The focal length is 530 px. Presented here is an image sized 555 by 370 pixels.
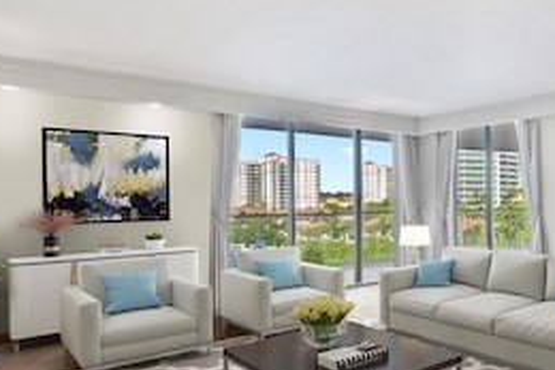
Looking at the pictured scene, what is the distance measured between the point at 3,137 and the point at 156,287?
6.69ft

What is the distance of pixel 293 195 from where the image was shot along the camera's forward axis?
23.7 ft

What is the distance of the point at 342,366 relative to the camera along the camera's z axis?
299cm

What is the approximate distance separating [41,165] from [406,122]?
4833 millimetres

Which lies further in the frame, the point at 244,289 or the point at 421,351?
the point at 244,289

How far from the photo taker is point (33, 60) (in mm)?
5352

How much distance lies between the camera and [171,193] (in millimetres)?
6266

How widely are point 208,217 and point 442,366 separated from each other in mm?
3936

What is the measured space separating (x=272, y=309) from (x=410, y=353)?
1820 millimetres

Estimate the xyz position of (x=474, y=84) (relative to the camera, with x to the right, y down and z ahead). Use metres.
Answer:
(2.23, -1.12, 5.60)

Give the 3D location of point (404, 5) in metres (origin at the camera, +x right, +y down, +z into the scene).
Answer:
(0.86, -1.17, 3.39)

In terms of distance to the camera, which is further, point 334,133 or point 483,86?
point 334,133

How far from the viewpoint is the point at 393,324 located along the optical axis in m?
4.82

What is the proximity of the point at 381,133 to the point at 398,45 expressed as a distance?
12.3 ft

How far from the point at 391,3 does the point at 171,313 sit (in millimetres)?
2976

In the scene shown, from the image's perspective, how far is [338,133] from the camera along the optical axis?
7.71m

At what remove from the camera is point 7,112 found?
5.50 m

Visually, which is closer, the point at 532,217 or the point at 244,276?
the point at 244,276

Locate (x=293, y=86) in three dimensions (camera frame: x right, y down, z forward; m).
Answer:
(0.25, -1.09, 5.99)

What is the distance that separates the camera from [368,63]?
488cm

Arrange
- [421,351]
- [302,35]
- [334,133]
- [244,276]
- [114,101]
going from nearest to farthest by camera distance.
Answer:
[421,351], [302,35], [244,276], [114,101], [334,133]

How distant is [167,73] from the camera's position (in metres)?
5.64

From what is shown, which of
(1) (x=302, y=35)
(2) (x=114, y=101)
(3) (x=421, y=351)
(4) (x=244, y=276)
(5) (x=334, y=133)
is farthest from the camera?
(5) (x=334, y=133)
